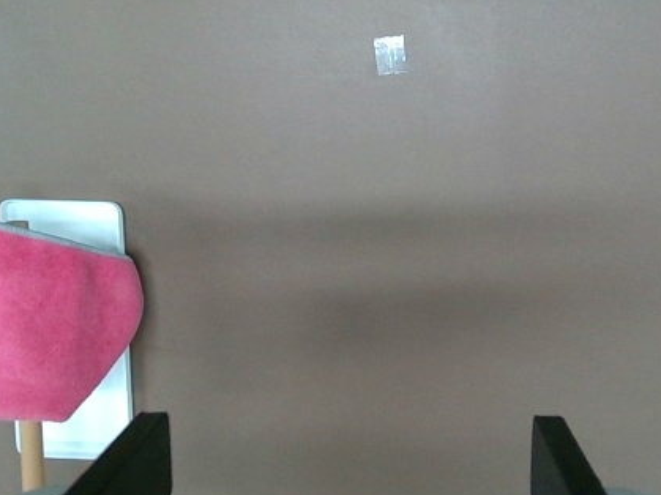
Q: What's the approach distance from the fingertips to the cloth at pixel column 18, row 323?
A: around 10.1 inches
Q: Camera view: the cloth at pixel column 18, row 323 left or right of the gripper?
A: left
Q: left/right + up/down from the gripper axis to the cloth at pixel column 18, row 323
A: left by 9.9 inches, then down by 2.0 inches
